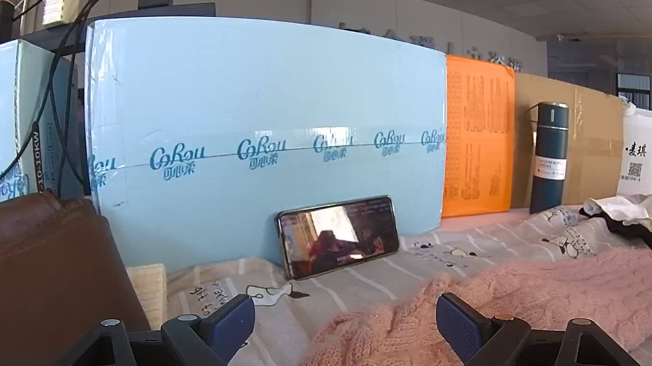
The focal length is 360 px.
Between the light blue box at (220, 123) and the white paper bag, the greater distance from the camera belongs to the white paper bag.
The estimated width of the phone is 73 mm.
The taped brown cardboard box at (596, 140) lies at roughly 689 mm from the camera.
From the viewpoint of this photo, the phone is 394 mm away.
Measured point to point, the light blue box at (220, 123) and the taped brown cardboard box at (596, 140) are 820 mm apart.
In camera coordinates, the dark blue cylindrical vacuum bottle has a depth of 588 mm.
